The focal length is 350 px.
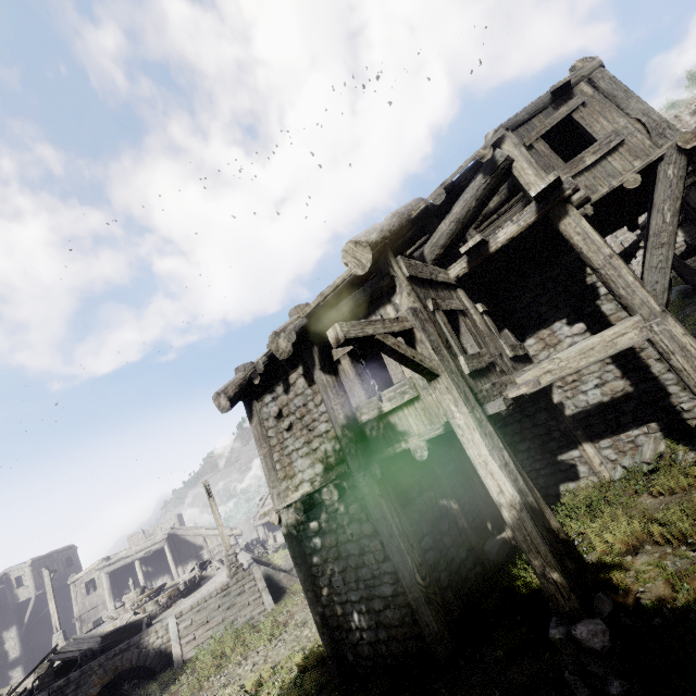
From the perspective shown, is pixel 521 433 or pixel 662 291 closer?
pixel 662 291

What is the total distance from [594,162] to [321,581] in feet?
35.6

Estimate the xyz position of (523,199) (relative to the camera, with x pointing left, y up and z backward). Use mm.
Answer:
(-6474, 5472, -12828)

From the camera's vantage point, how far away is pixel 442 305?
21.2 feet

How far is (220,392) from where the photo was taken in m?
7.88

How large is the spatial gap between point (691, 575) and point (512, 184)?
10499 mm

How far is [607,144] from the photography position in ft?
25.3

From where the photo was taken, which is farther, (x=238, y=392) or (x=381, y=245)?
(x=238, y=392)

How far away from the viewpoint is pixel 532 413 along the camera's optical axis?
350 inches

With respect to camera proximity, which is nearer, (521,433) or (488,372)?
(488,372)

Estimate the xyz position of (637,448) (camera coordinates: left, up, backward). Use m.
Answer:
(-6.35, -2.21, -7.63)

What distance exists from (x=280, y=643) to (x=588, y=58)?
1796 cm

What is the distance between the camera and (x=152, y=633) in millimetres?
14352

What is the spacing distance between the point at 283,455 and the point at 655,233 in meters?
9.28

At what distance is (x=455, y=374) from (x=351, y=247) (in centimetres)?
266

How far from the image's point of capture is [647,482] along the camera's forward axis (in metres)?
6.75

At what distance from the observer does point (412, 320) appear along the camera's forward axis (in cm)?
422

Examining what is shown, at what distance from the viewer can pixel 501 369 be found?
7.00 m

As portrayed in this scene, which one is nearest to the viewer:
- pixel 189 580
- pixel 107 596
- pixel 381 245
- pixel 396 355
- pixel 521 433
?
pixel 396 355

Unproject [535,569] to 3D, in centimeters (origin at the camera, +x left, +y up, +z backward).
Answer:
(-193, -228, -358)

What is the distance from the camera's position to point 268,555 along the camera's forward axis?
28.0 m

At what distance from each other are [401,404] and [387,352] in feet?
7.47

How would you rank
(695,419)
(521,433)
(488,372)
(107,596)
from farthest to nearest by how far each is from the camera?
1. (107,596)
2. (521,433)
3. (695,419)
4. (488,372)
